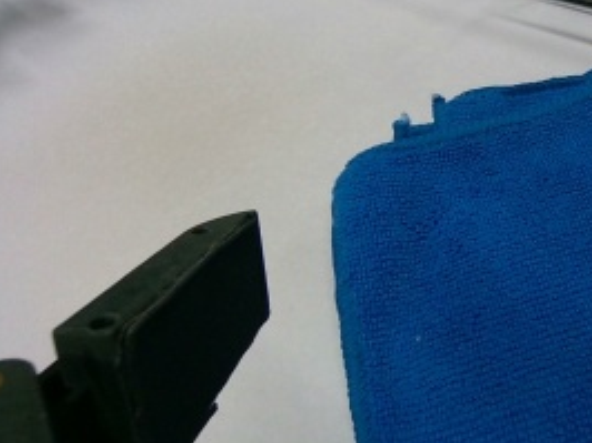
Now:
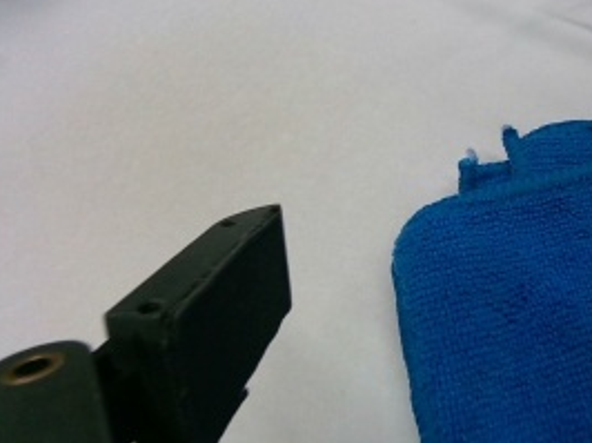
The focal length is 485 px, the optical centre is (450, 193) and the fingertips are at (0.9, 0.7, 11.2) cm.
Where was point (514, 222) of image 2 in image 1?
[431, 163]
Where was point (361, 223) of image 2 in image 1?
[319, 182]
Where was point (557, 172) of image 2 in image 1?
[469, 124]
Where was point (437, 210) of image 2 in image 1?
[368, 154]
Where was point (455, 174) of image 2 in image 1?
[391, 134]
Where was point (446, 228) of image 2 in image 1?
[372, 166]
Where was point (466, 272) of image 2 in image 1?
[385, 198]
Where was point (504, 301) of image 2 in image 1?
[417, 223]
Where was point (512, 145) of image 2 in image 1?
[439, 109]
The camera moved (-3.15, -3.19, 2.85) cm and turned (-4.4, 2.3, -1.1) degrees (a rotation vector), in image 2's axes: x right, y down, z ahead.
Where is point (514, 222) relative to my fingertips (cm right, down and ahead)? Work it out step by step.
Match in image 1: (431, 163)
Lens distortion: small
With the camera's turn undone = (431, 163) rotated by (4.4, -2.3, 1.1) degrees = (412, 125)
Shift in x = 412 − 514 = -102 px
Pixels from centre = 412 − 450 = -38 px
Depth = (focal length × move right − pixels from centre × move ahead) / shift = (485 × (-3.15) − (-38) × 2.85) / (-102) = (-1527.75 − (-108.3)) / (-102) = -1419.45 / (-102) = 13.9 cm
Right of the camera = (x − centre x) × depth / focal length = (514 − 450) × 13.9 / 485 = 1.8 cm
Down from the camera = (y − centre y) × depth / focal length = (222 − 193) × 13.9 / 485 = 0.8 cm
Offset = (right, down, depth) − fingertips = (1.8, 0.8, 13.9) − (0.9, 0.7, 11.2) = (0.9, 0.1, 2.7) cm
Between the fingers? no
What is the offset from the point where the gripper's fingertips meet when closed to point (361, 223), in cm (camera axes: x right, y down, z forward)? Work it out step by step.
Match in image 1: (319, 182)
Lens distortion: small
With the camera's turn undone = (319, 182) rotated by (4.4, -2.3, 1.1) degrees = (298, 141)
Shift in y = 141 − 223 = -82 px
Pixels from centre = 141 − 193 = -52 px
Depth = (focal length × move down − pixels from centre × move ahead) / shift = (485 × (-3.19) − (-52) × 2.85) / (-82) = (-1547.15 − (-148.2)) / (-82) = -1398.95 / (-82) = 17.1 cm
Right of the camera = (x − centre x) × depth / focal length = (361 − 450) × 17.1 / 485 = -3.1 cm
Down from the camera = (y − centre y) × depth / focal length = (223 − 193) × 17.1 / 485 = 1.1 cm
Offset = (right, down, depth) − fingertips = (-3.1, 1.1, 17.1) − (0.9, 0.7, 11.2) = (-4.0, 0.4, 5.9) cm
Between the fingers? no
